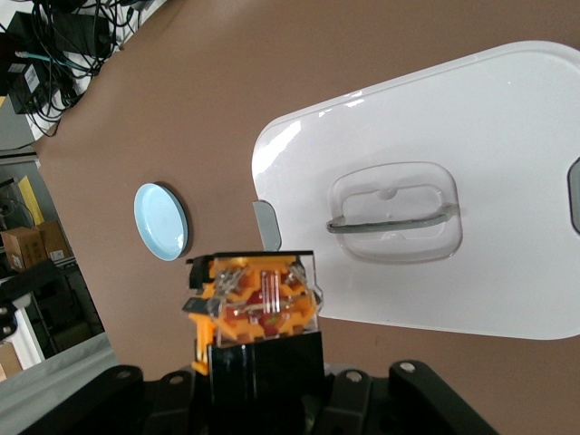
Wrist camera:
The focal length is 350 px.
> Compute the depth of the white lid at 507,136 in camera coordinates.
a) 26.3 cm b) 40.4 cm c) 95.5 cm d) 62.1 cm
a
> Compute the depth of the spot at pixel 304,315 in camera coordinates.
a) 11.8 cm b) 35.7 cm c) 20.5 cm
a
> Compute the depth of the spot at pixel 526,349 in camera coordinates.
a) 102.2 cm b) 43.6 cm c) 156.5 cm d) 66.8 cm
b
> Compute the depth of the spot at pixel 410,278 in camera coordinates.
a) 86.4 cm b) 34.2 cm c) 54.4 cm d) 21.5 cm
b
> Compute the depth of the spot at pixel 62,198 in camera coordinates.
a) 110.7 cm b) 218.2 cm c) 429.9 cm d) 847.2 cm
a
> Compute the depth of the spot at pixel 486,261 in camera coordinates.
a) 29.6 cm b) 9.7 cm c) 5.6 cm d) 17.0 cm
a
